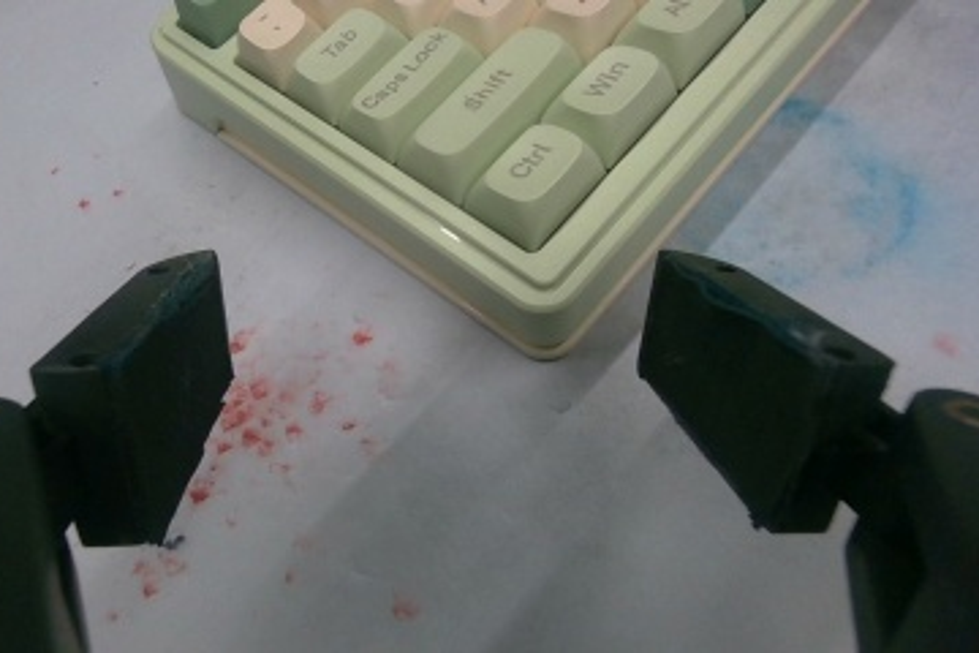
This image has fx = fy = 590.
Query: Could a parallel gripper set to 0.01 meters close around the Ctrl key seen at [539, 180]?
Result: nope
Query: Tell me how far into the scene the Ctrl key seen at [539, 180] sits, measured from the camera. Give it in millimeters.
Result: approx. 108 millimeters
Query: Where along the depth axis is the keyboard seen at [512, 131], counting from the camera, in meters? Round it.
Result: approx. 0.12 meters
